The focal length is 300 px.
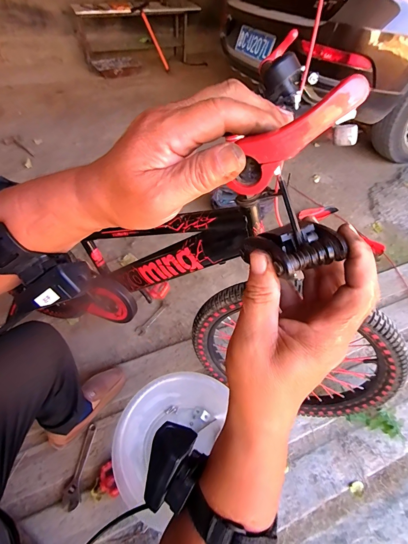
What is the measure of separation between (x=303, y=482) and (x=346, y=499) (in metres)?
0.110

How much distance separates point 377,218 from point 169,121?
1.707 metres

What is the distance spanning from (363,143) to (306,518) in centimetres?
228.2

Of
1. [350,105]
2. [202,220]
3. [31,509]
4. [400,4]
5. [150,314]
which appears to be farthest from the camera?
[400,4]

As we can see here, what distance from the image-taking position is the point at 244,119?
0.576ft

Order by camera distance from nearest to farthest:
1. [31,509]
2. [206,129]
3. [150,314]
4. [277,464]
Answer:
[206,129], [277,464], [31,509], [150,314]

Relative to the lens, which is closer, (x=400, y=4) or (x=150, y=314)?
(x=150, y=314)

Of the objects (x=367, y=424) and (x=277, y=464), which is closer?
(x=277, y=464)

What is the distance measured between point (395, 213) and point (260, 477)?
1.769 metres

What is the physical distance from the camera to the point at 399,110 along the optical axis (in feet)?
5.336

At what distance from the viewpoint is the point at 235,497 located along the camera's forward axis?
204 millimetres

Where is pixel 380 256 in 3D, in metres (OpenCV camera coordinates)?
(0.810, -0.071, 1.356)

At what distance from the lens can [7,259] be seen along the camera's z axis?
241 millimetres

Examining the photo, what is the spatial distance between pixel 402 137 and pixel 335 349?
207.7 centimetres

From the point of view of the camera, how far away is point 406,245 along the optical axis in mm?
1437

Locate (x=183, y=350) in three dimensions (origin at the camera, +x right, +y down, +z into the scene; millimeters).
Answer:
(-72, 272, 1022)

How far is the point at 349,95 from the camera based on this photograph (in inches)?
5.96

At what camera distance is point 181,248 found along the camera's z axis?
2.037 feet

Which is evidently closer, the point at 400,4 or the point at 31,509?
the point at 31,509

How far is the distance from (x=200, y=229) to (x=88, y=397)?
601 mm

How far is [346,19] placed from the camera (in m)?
1.419

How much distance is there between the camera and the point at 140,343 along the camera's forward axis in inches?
41.59

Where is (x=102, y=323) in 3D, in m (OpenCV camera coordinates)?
(-0.384, 0.195, 1.113)
